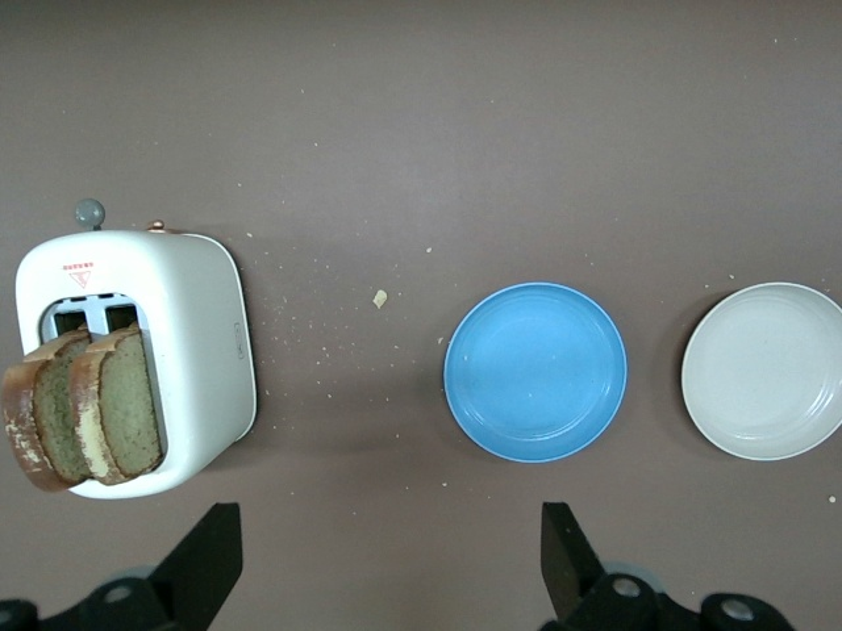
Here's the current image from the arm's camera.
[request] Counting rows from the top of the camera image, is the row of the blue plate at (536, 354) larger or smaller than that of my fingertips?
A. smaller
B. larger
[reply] A
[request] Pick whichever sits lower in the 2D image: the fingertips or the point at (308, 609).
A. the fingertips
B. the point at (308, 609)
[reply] B
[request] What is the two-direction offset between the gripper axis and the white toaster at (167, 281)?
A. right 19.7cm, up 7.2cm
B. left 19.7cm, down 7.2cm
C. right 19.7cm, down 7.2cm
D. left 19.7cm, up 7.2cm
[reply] D
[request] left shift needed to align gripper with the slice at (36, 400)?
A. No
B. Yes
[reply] B
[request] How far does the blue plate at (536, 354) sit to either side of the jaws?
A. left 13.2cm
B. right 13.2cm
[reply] B
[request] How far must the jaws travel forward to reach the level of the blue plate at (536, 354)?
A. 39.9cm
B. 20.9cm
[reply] A
